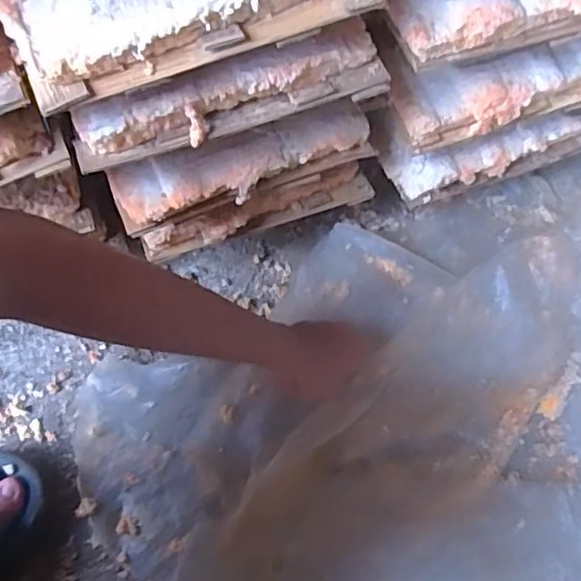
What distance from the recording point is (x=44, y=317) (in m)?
0.331

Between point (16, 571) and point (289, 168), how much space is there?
433mm

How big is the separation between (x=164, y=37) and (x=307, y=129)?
0.603ft

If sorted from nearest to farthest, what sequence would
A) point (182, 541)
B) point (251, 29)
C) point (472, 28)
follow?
1. point (251, 29)
2. point (472, 28)
3. point (182, 541)

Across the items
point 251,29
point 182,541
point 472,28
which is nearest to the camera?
point 251,29

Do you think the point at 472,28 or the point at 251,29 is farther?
the point at 472,28

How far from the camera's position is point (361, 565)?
1.661 feet

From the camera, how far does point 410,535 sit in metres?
0.516

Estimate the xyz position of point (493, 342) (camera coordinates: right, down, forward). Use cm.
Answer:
(19.4, 5.1, 58.2)

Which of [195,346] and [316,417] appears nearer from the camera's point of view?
[195,346]

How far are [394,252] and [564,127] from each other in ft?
0.684

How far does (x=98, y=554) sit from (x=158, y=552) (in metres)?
0.055

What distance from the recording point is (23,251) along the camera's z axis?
0.306 meters

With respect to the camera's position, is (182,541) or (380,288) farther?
(380,288)

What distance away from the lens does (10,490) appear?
53.6 centimetres

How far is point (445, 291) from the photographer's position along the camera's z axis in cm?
58.8

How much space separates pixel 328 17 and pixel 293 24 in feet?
0.074

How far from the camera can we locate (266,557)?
50.0 centimetres

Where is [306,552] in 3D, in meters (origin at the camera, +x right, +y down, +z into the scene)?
(0.013, 0.223, 0.506)

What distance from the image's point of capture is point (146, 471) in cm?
57.6

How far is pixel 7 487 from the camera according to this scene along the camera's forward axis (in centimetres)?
53.8

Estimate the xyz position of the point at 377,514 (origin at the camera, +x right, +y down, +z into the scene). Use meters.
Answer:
(0.076, 0.198, 0.527)

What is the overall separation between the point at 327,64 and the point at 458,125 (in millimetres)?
159
